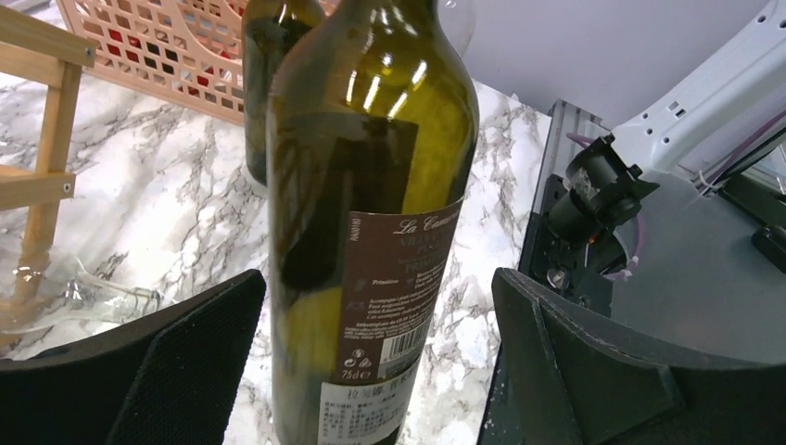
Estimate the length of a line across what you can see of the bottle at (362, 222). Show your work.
Actual span ≈ 6.4 cm
Edge pixels: (270, 222), (456, 222)
Apparent span = 456 - 270 = 186 px
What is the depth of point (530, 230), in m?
0.54
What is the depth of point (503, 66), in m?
0.73
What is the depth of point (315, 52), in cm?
10.9
